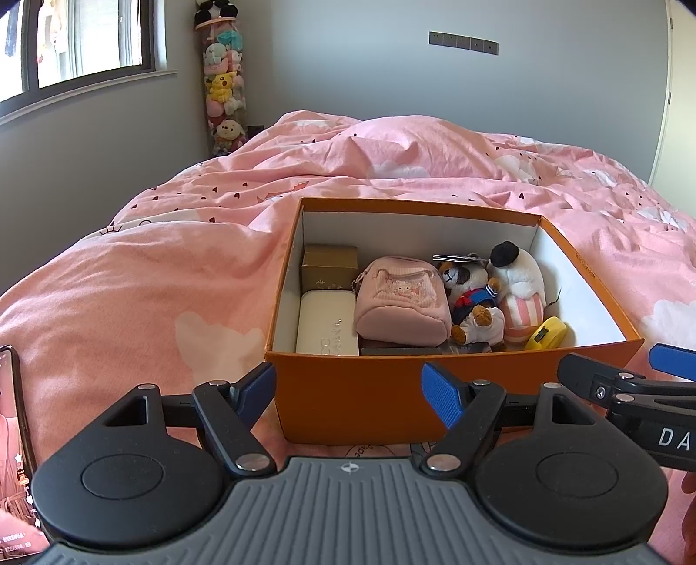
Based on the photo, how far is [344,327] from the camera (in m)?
0.311

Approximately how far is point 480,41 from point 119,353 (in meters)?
2.217

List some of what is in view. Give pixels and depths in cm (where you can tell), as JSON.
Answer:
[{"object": "yellow tape measure", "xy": [546, 333], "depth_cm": 28.0}, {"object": "window", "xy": [78, 52]}, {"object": "gold box", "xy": [329, 268], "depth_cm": 33.9}, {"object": "pink pouch", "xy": [403, 300], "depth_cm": 29.9}, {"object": "white case", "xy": [327, 324], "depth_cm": 31.5}, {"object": "phone", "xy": [11, 435]}]

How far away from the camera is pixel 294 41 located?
5.207 ft

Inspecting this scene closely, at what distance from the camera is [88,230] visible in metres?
1.060

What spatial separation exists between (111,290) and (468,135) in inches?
32.71

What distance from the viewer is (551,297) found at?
0.330 meters

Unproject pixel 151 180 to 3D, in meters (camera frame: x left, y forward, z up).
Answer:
(1.047, 1.425, 0.584)

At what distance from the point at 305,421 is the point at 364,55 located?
207.4 cm

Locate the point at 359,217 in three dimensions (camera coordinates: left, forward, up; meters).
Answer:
(-0.012, 0.353, 0.080)

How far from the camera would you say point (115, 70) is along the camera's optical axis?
101.9cm

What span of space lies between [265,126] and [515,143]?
1.611 meters

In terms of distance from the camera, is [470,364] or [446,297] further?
[446,297]

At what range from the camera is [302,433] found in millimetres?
231

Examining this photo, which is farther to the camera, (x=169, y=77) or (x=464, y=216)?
(x=169, y=77)

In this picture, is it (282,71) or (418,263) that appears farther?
(282,71)

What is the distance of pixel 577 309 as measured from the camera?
28.4cm

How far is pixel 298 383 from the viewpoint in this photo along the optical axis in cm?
18.5
